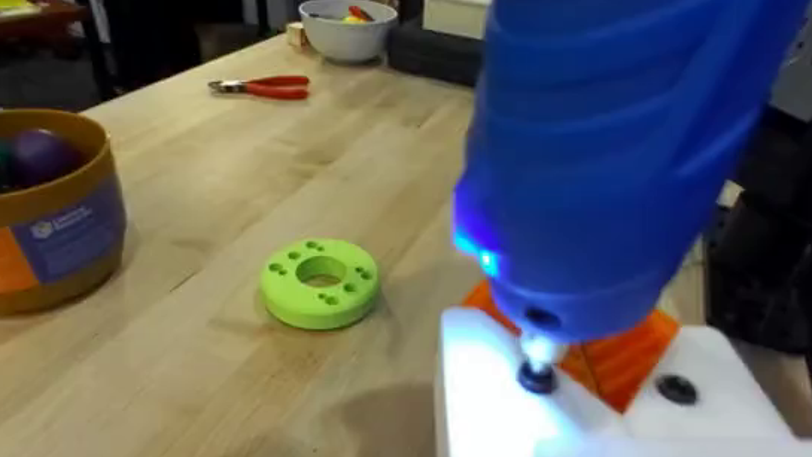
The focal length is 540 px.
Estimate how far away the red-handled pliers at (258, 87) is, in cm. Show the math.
True size ~ 12.8 cm
Endpoints: (209, 87), (306, 87)
Apparent size = 306 - 209 = 97 px
Depth = focal length * true size / apparent size = 540 * 12.8 / 97 = 71.3 cm
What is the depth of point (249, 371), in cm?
35.3
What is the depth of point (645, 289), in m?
0.102
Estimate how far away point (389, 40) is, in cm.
84.0
